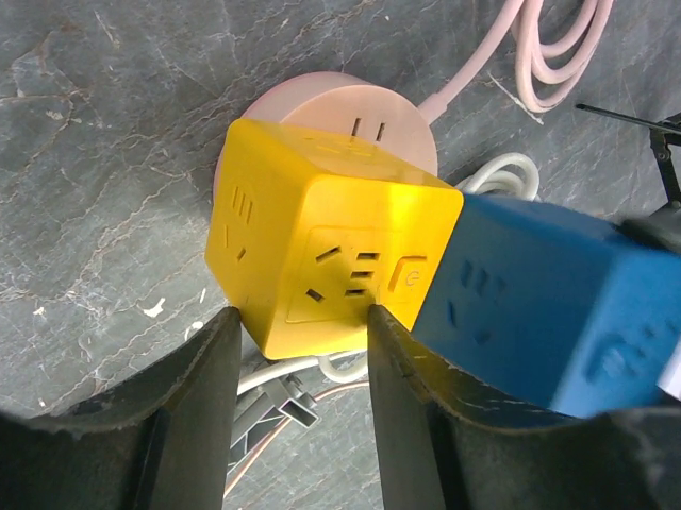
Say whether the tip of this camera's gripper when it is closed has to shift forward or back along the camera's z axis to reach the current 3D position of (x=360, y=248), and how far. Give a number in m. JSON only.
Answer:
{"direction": "back", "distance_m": 0.018}

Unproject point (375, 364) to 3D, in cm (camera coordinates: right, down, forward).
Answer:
(0.9, 2.8, 11.9)

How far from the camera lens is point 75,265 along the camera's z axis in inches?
6.88

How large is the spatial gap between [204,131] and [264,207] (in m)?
0.073

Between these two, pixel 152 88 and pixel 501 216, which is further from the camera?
pixel 152 88

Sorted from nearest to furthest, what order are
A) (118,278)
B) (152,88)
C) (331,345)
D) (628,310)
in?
(628,310) → (331,345) → (152,88) → (118,278)

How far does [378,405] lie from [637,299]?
7.1cm

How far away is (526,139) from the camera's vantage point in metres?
0.296

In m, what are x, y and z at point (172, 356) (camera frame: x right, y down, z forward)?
(-0.037, 0.022, 0.098)

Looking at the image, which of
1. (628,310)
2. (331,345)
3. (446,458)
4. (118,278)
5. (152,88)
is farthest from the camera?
(118,278)

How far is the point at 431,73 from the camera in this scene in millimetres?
231

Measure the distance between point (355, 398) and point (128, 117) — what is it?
237mm

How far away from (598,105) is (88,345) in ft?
1.126

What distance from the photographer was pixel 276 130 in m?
0.147

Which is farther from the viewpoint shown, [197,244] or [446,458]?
[197,244]

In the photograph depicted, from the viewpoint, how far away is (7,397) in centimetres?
18.3

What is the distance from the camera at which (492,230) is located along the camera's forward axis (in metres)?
0.138

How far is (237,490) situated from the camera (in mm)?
297

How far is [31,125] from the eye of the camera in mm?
147

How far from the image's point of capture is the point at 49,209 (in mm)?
161

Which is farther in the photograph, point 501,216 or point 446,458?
point 501,216

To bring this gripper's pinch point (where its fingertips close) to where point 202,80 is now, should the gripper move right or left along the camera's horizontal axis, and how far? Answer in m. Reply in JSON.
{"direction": "left", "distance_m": 0.040}

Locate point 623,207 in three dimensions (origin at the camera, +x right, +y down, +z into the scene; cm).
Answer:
(24.2, -4.1, 41.2)

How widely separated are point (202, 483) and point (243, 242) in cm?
6.8

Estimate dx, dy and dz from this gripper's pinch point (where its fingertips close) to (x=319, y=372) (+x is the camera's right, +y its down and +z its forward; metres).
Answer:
(-0.001, 0.054, 0.138)

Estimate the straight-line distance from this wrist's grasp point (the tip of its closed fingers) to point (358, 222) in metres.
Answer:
0.040
